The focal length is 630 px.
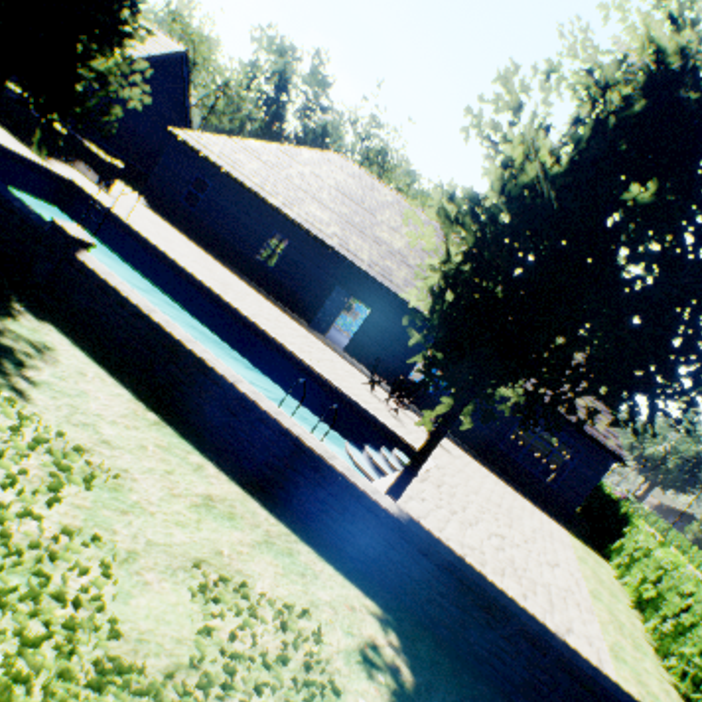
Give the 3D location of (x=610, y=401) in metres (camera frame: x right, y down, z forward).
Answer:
(3.02, 0.60, 7.23)

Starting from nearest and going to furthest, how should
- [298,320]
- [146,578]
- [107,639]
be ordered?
[107,639], [146,578], [298,320]

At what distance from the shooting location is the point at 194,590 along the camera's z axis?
185 inches

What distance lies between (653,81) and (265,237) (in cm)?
2416

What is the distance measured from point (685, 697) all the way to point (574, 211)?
10.2 metres

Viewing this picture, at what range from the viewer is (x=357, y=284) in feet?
94.1

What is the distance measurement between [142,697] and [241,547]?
7.86 ft

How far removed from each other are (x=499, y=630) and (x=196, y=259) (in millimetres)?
19729

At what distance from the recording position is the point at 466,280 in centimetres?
840

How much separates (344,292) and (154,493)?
75.0 ft

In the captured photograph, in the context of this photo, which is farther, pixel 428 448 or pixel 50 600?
pixel 428 448

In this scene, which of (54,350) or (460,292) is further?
(460,292)

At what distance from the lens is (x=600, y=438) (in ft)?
82.1

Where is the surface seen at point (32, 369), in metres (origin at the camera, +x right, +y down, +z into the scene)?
(-3.24, 0.22, 6.55)

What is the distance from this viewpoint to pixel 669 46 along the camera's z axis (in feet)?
23.6

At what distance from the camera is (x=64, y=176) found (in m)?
20.8

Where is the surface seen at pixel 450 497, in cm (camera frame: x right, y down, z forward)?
(233, 346, 1437)

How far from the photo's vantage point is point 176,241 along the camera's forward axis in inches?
979

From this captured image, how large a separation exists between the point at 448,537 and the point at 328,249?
19.6 m

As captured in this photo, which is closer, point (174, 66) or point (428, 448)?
point (428, 448)

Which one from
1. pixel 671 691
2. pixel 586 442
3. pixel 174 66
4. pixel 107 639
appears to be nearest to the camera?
pixel 107 639

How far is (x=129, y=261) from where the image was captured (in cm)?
2038

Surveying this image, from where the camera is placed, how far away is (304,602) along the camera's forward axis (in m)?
5.67
